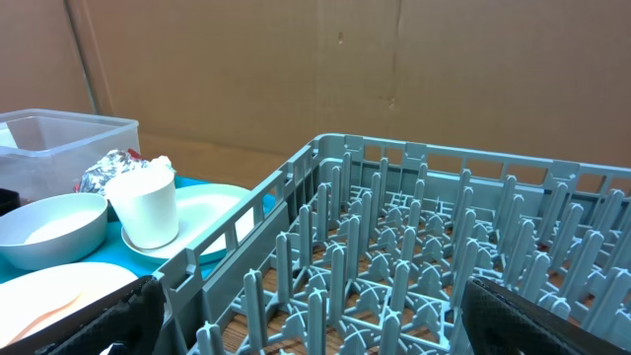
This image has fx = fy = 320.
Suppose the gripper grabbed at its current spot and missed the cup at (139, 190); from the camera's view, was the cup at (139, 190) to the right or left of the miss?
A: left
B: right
A
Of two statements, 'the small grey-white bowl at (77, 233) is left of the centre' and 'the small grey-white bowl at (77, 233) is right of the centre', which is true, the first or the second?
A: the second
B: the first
B
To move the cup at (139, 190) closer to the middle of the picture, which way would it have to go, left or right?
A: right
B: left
A
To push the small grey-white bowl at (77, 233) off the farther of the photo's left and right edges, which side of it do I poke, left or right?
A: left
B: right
A
